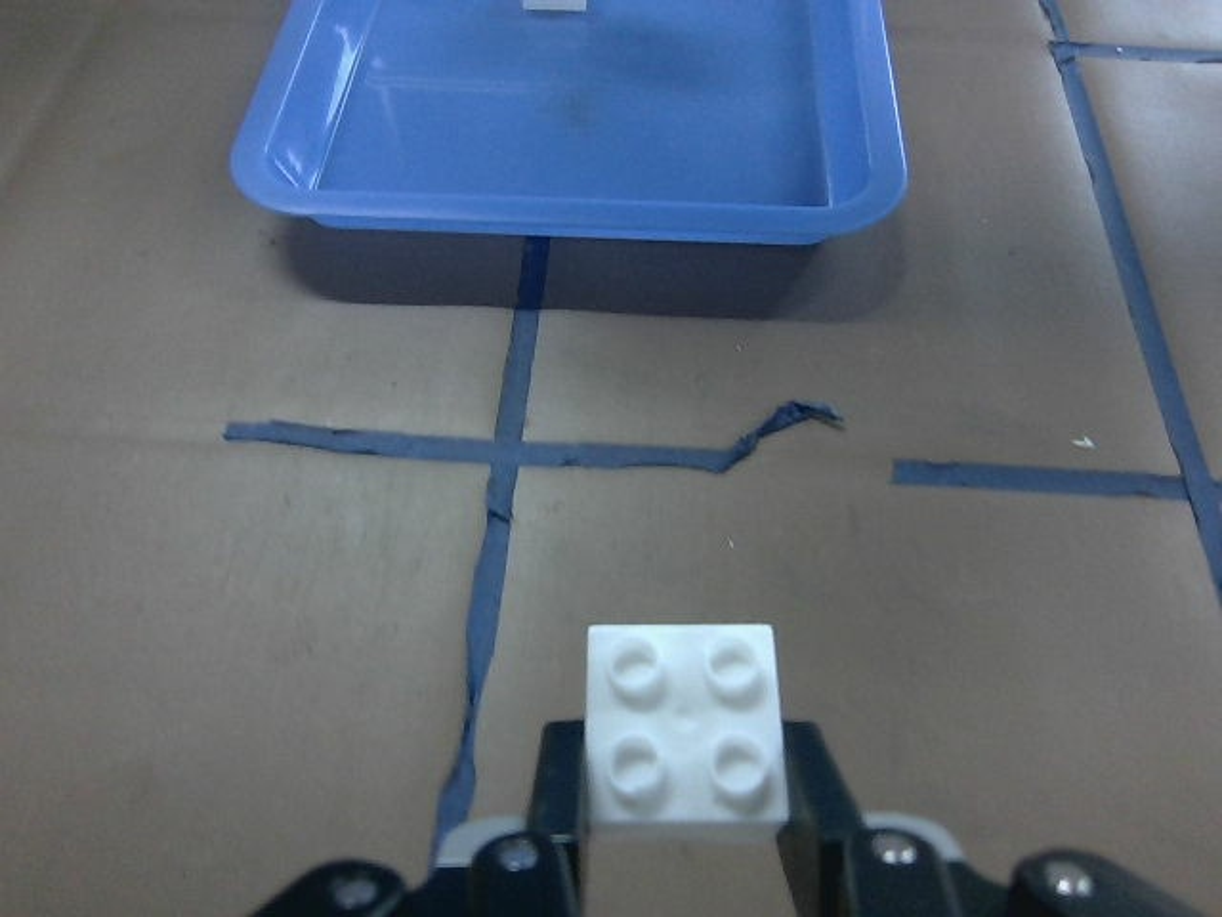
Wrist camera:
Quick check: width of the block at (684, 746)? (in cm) 3.1 centimeters
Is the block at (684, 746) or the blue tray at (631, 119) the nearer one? the block
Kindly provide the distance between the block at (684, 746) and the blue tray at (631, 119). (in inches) 12.9 inches
